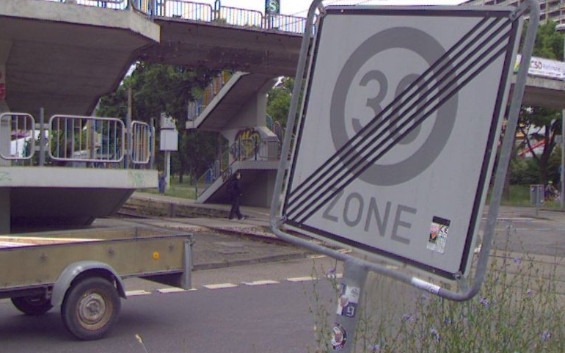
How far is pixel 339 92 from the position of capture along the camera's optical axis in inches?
103

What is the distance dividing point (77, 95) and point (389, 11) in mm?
16499

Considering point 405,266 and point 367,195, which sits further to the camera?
point 405,266

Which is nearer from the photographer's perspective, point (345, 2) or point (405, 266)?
point (345, 2)

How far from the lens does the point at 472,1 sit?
2.29 meters

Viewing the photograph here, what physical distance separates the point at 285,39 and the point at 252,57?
1489mm

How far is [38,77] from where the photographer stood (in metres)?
16.0

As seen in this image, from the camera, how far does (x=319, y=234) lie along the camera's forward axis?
265 centimetres

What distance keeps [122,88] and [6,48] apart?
41908 millimetres

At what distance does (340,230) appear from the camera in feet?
8.40

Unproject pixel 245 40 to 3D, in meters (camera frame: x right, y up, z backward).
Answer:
(-1.31, 4.45, -24.69)

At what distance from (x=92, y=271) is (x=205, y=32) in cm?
1806

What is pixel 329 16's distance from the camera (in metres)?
2.68

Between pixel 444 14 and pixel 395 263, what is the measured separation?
1052 cm

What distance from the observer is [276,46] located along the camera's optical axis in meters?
25.6

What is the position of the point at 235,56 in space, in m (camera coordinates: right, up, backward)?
(-1.74, 4.12, -25.89)

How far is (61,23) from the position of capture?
43.1 ft

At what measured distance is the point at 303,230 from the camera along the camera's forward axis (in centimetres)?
270

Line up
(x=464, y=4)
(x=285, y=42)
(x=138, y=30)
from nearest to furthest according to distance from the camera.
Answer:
(x=464, y=4)
(x=138, y=30)
(x=285, y=42)

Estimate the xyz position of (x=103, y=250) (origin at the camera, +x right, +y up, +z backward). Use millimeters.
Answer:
(-1715, -679, -6731)

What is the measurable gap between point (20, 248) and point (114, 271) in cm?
97

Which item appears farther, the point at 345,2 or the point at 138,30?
the point at 138,30

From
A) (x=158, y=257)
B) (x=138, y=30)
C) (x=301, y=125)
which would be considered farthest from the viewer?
(x=138, y=30)
